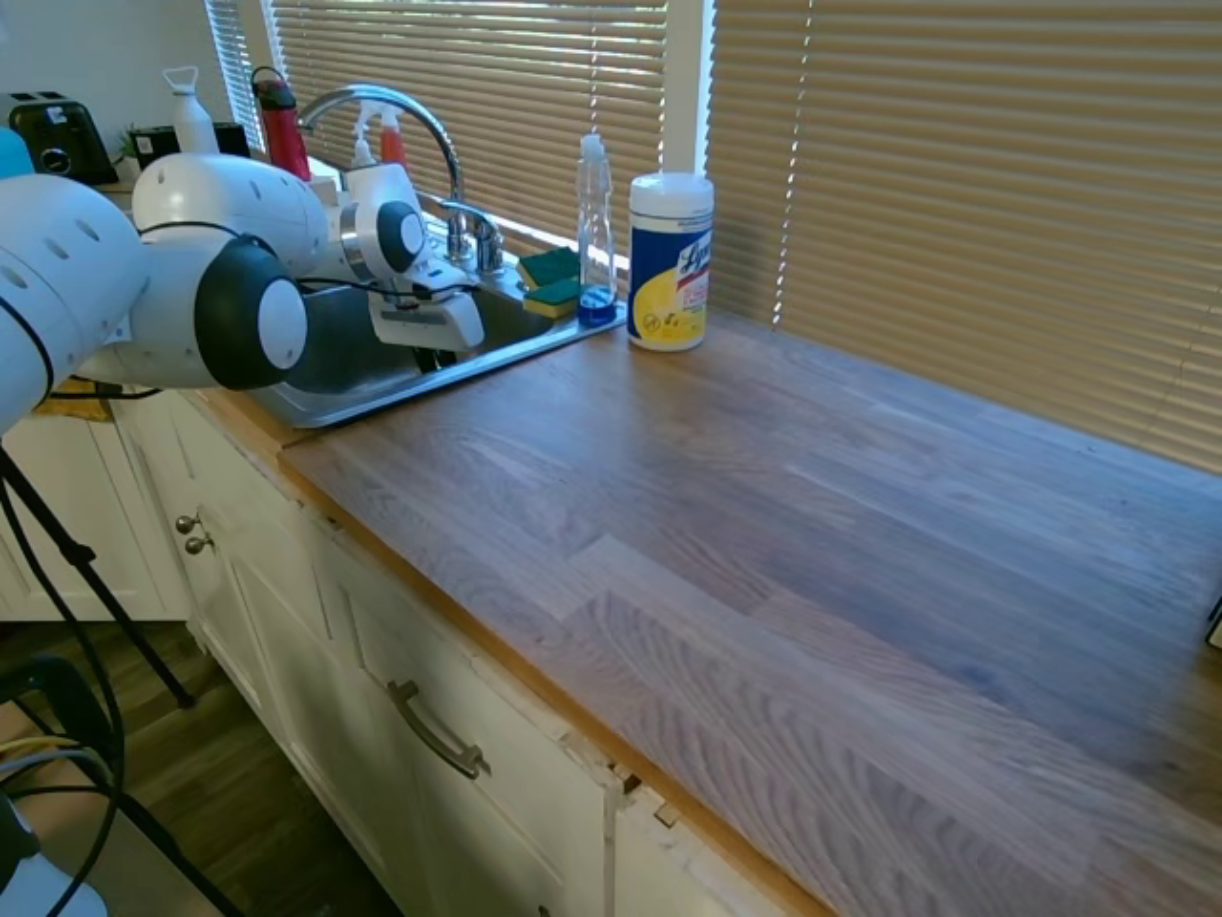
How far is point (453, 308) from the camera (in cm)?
100.3
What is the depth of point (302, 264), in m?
0.701
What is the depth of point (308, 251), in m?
0.694
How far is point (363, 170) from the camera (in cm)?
93.8
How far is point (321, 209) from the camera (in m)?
0.711
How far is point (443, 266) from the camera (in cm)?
103.4
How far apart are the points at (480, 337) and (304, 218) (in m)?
0.375
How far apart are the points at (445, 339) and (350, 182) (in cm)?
22.9
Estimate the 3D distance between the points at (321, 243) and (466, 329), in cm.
31.7
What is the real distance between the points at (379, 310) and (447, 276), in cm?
15.3
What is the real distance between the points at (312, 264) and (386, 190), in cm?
25.9
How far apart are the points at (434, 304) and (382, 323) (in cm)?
14.7
